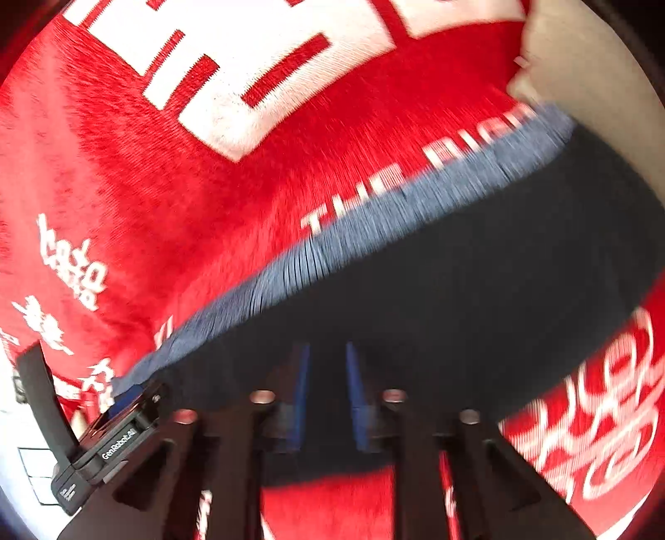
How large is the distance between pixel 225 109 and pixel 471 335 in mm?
216

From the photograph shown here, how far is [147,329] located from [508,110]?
0.58 m

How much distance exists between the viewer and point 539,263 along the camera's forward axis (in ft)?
0.35

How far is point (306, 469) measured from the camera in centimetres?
15.3

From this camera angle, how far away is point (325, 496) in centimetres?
14.2

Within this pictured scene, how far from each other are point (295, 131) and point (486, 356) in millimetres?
203

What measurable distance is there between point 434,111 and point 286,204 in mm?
156

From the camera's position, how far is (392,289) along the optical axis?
152mm

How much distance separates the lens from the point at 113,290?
0.27 metres

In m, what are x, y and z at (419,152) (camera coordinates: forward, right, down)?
(0.171, 0.073, -0.099)

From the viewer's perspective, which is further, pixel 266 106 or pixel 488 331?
pixel 266 106

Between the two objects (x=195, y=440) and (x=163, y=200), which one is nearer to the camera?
(x=195, y=440)

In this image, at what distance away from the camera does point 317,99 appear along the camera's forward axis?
6.14 inches

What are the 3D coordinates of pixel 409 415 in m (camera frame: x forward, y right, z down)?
(0.069, 0.026, 0.042)

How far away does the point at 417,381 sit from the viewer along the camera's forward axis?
0.13 m

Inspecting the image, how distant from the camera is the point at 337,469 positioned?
0.14 meters

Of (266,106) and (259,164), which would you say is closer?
(266,106)
